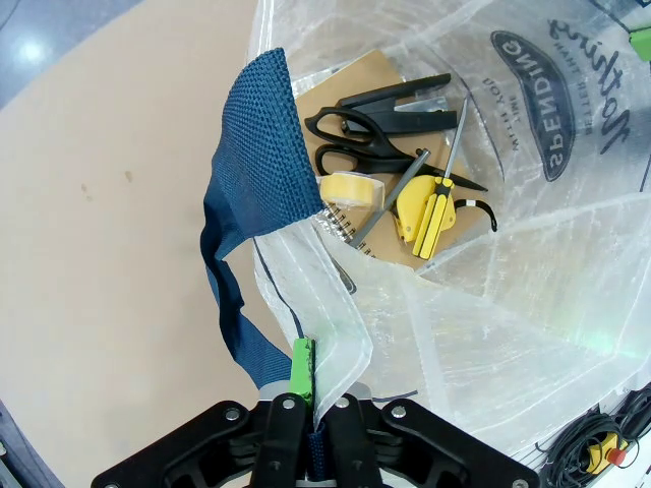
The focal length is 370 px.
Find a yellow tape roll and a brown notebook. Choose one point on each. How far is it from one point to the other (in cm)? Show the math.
Yellow tape roll: pixel (351, 189), depth ≈ 35.5 cm
Brown notebook: pixel (371, 82), depth ≈ 34.3 cm
Gap across the image ≈ 11.2 cm
Depth gap = 35.5 − 34.3 = 1.2 cm
Straight-line distance = √(gap across the image² + depth gap²) = √(11.2² + 1.2²) = 11.3 cm
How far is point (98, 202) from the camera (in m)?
0.349
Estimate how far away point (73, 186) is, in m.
0.343
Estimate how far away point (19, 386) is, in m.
0.346
